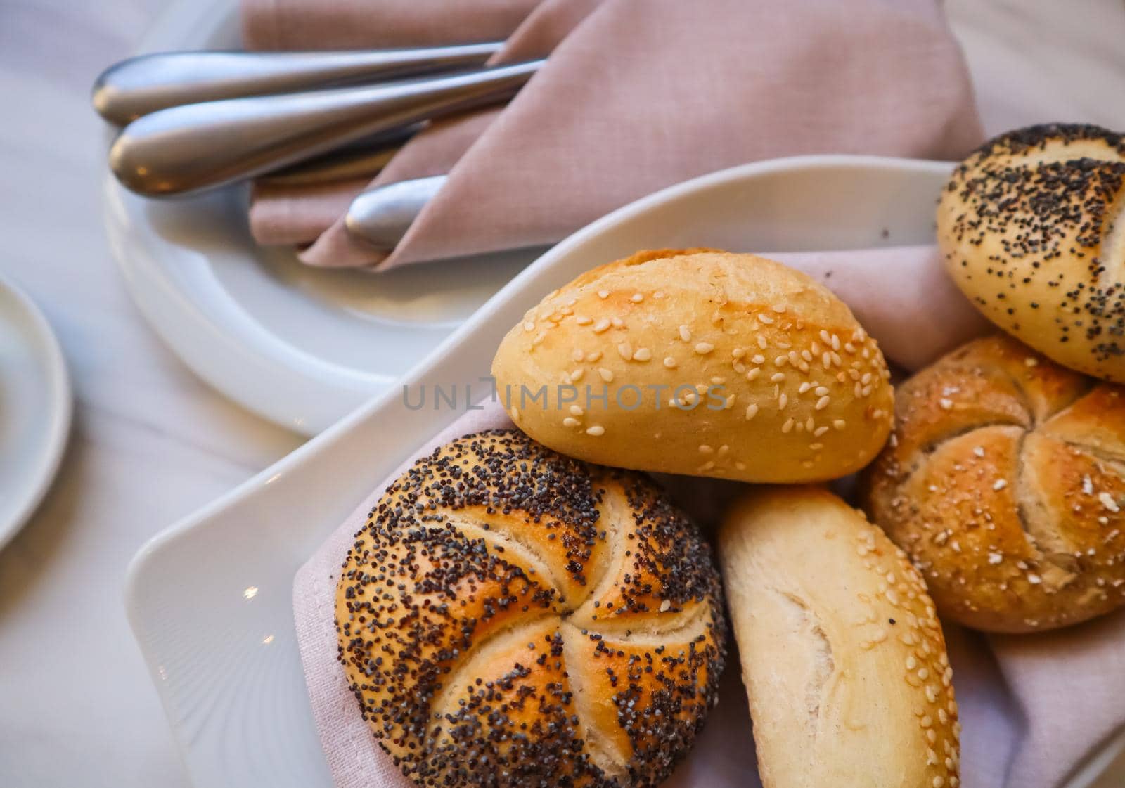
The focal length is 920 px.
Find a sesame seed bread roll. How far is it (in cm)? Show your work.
Position in the image: (699, 371)
Edges: (500, 351), (891, 391)
Apparent span = √((891 - 500)² + (391 - 351)²) = 393 px
Real span ≈ 8.4 cm
Distance from the camera = focal length × real span / apparent span = 920 × 8.4 / 393 = 19.7 cm
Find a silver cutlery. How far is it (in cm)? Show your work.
Position in the image: (288, 127)
Edges: (112, 164), (541, 63)
Apparent span = √((541 - 112)² + (164 - 63)²) = 441 px
Real span ≈ 12.3 cm
Distance from the camera = focal length × real span / apparent span = 920 × 12.3 / 441 = 25.7 cm
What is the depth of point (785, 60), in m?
0.26
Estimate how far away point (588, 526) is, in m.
0.19
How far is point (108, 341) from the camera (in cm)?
27.0
